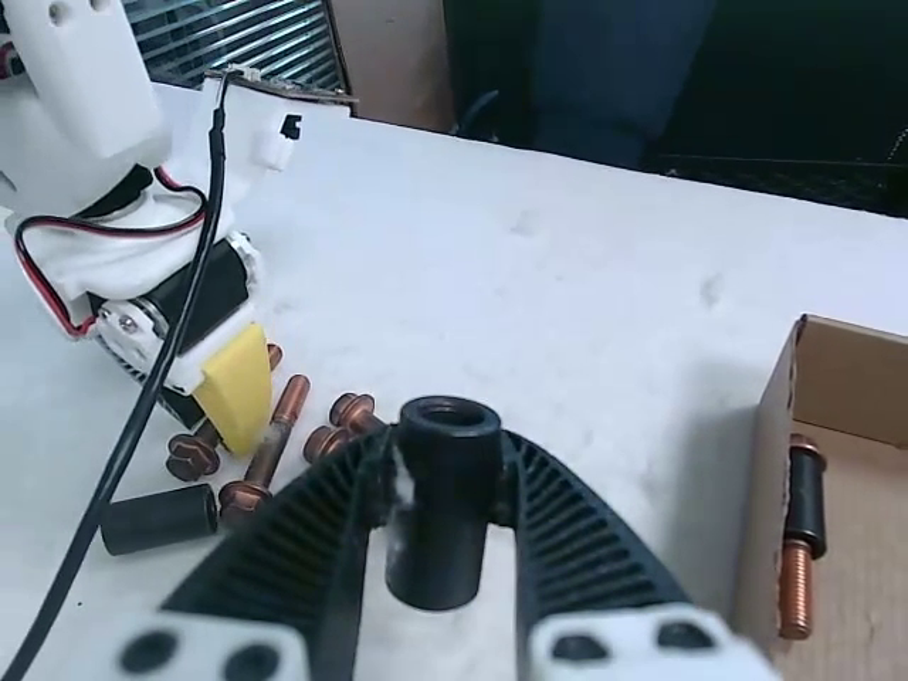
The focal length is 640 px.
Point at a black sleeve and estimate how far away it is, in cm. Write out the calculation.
Position in the image: (443, 502)
Endpoints: (395, 500), (497, 508)
Span in the image = √((497 − 395)² + (508 − 500)²) = 102 px
Real span ≈ 2.0 cm
Depth = focal length × real span / span in the image = 640 × 2.0 / 102 = 12.5 cm
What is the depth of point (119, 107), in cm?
16.6
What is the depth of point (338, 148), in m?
0.461
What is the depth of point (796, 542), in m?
0.208
